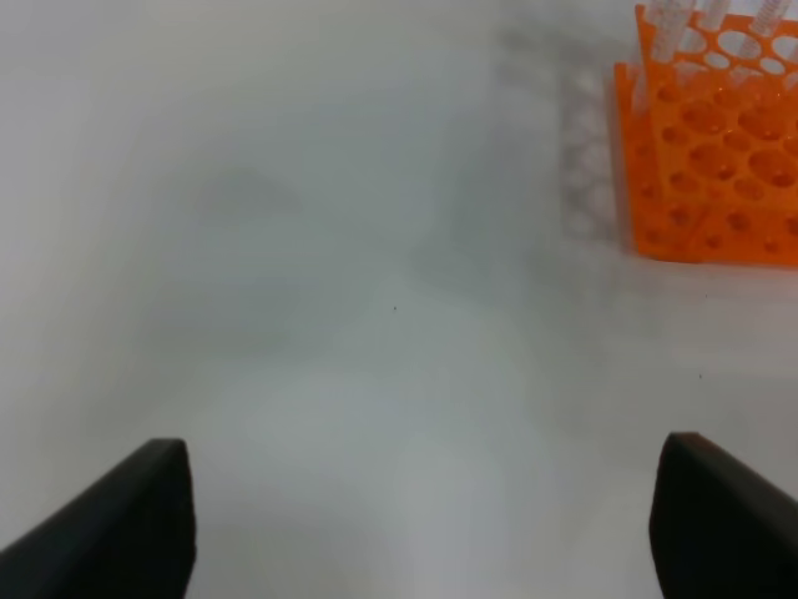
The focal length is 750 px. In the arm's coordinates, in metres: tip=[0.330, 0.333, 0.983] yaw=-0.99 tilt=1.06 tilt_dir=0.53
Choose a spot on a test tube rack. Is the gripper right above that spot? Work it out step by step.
Test tube rack: at (710, 161)
Where the gripper would land: below the picture
Offset right in the picture ≈ 0.196 m
Offset up in the picture ≈ 0.290 m
Picture right, in the arm's axes = (cos(yaw), sin(yaw)) = (cos(-0.99), sin(-0.99)) = (0.549, -0.836)
Picture up, in the arm's axes = (-sin(yaw), cos(yaw)) = (0.836, 0.549)
Move = offset right × picture right + offset up × picture up = 0.196 × (0.549, -0.836) + 0.290 × (0.836, 0.549) = (0.350, -0.005) m
Goal = tip + move = (0.330, 0.333) + (0.350, -0.005) = (0.680, 0.328) m
Length of the move = √(0.350² + (-0.005)²) = 0.350 m
Lined up (within 0.02 m)? 0.350 ≥ 0.02, so no
